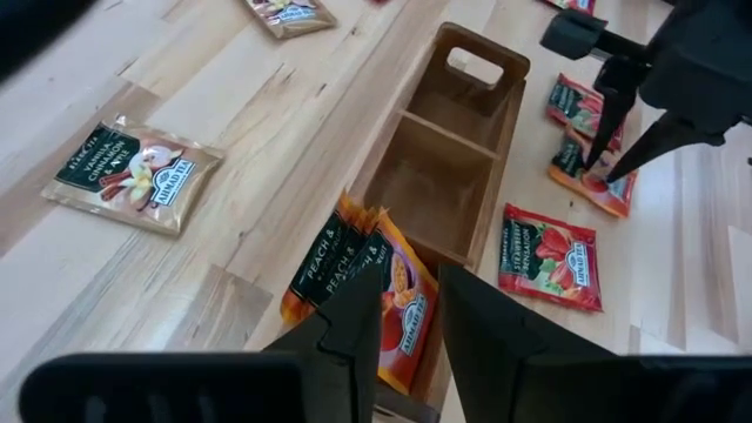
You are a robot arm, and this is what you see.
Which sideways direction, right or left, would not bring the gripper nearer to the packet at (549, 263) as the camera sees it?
left
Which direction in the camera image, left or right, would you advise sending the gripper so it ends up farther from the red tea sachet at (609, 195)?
left
